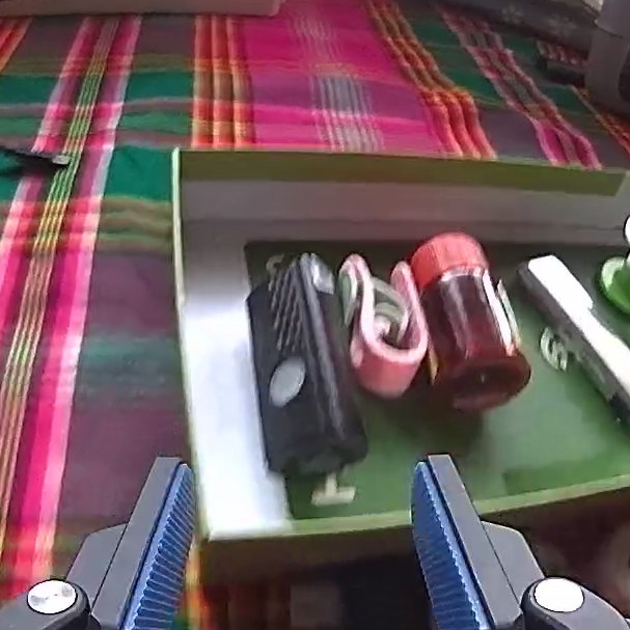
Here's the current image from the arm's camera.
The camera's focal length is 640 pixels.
- Which vertical edge of the frame is the closest one to the red-capped jar at (x=474, y=359), right or left?
a) right b) left
- a
- With 12 o'clock as straight ahead, which is closer to the direction of the red-capped jar at (x=474, y=359) for a viewer at the camera looking where it looks: 9 o'clock or 3 o'clock?
a) 3 o'clock b) 9 o'clock
- a
- Say the tray at (x=555, y=448) is blown leftward. Does it drift toward the edge or the middle of the image?
a) the edge b) the middle
- b
